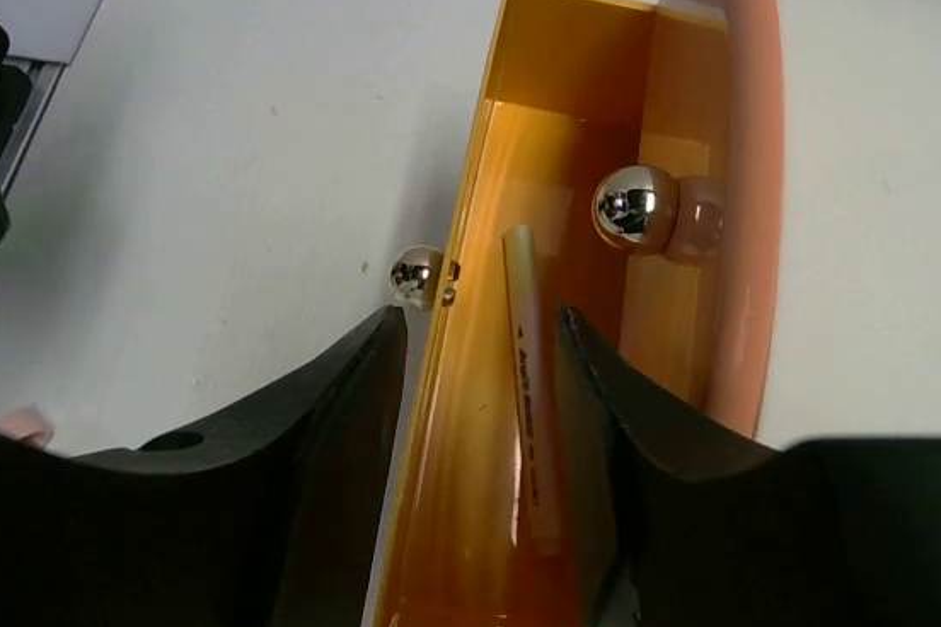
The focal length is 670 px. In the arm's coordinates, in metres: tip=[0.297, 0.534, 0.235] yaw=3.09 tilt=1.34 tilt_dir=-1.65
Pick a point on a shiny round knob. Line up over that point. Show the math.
Shiny round knob: at (416, 268)
Going straight down, the gripper lands at: (461, 409)
Error right in the image: about -0.017 m
Error up in the image: about 0.043 m
Image right, in the arm's axes = (cos(yaw), sin(yaw)) = (cos(3.09), sin(3.09)) = (-0.999, 0.052)
Image up, in the arm's axes = (-sin(yaw), cos(yaw)) = (-0.052, -0.999)
Move = error right * image right + error up * image up = -0.017 * (-0.999, 0.052) + 0.043 * (-0.052, -0.999) = (0.015, -0.044) m
Goal = tip + move = (0.297, 0.534) + (0.015, -0.044) = (0.312, 0.490) m
Length of the move = sqrt(0.015^2 + (-0.044)^2) = 0.046 m
Already lined up (within 0.02 m)? 0.046 >= 0.02, so no
